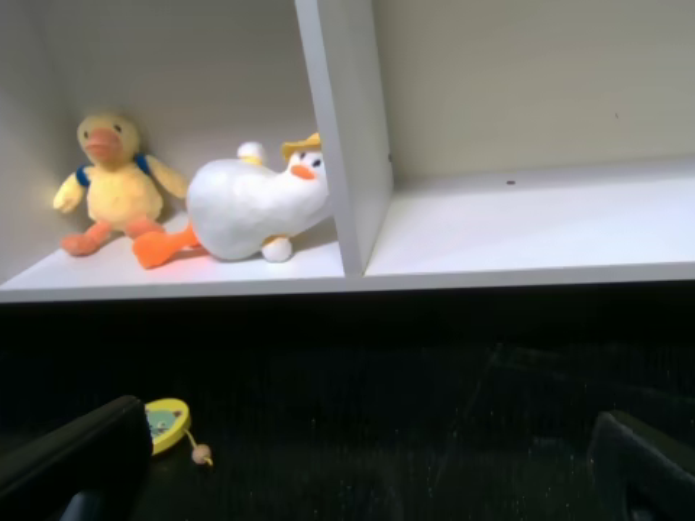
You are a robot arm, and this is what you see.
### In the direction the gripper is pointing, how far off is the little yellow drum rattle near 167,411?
17.5 cm

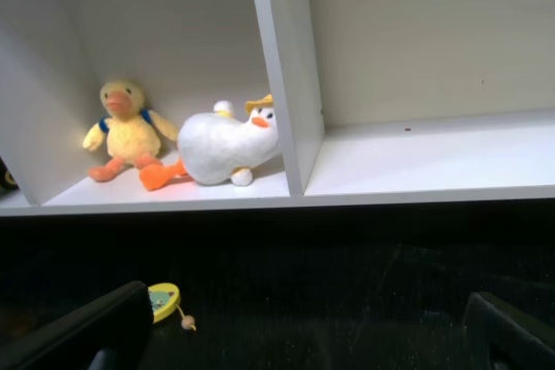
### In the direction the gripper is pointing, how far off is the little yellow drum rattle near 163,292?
17.5 cm

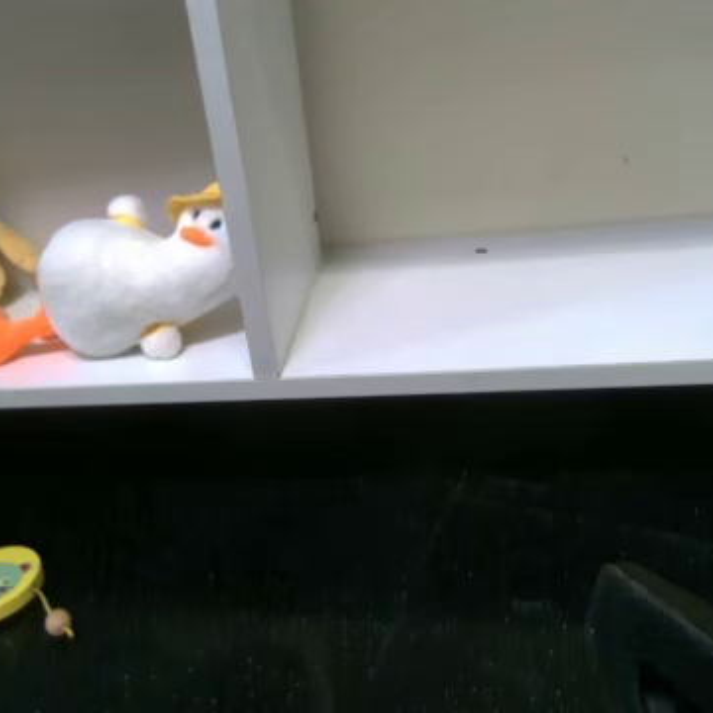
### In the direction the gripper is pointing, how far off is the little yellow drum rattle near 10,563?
17.6 cm

